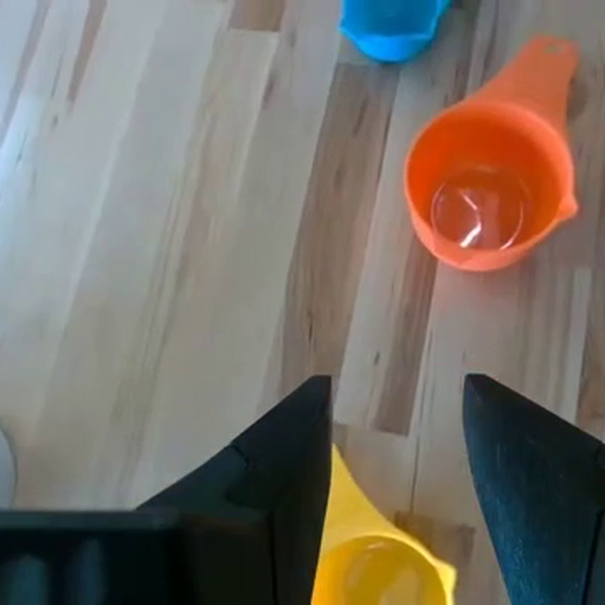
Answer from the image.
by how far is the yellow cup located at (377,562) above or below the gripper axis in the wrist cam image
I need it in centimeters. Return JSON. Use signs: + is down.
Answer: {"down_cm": 16.6}
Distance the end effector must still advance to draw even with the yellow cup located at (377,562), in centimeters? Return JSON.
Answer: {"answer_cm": 12.4}
